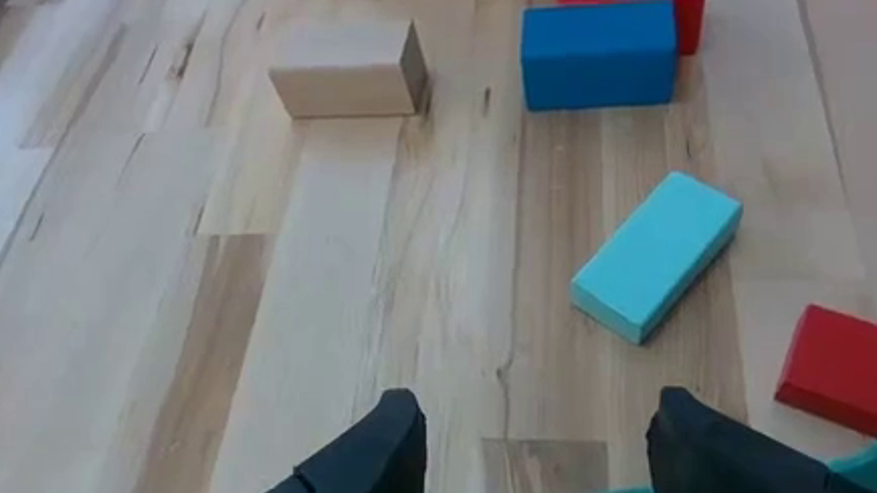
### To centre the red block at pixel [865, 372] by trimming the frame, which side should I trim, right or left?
left

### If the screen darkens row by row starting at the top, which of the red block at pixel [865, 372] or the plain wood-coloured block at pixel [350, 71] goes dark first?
the plain wood-coloured block

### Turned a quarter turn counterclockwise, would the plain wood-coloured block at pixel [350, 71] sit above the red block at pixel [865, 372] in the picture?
no

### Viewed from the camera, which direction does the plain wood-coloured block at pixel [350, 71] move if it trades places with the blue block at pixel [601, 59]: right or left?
right

